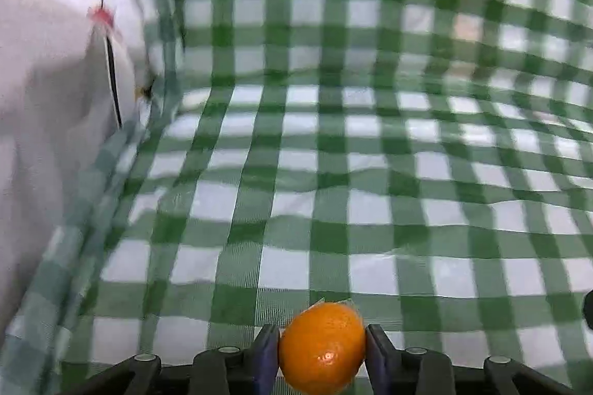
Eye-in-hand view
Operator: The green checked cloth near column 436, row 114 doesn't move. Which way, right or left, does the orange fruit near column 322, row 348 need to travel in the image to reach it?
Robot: right
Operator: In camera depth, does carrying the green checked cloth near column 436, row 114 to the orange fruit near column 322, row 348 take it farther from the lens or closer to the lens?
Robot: closer
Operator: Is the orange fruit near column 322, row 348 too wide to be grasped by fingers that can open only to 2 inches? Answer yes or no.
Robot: No.
